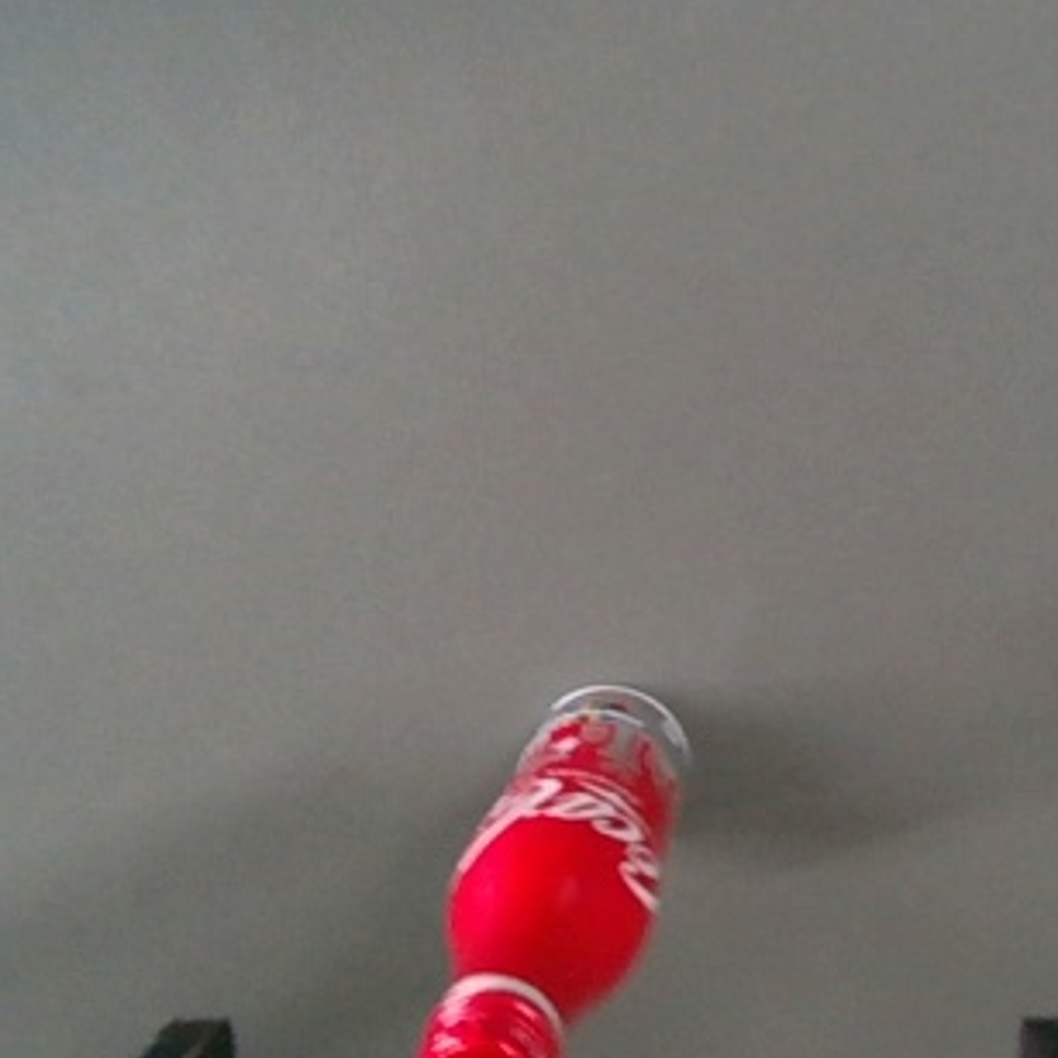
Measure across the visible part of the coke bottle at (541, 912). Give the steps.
Actual span: about 4.8 cm
Edge pixels: (456, 870), (631, 958)
Apparent span = sqrt((631 - 456)^2 + (958 - 870)^2) = 196 px
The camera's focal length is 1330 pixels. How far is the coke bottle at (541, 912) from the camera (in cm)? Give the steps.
Distance = focal length * actual span / apparent span = 1330 * 4.8 / 196 = 32.6 cm
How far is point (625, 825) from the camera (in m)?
0.345
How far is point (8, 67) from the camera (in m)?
0.390
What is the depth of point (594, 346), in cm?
40.2
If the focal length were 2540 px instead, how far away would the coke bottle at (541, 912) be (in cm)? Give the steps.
Distance = focal length * actual span / apparent span = 2540 * 4.8 / 196 = 62.2 cm
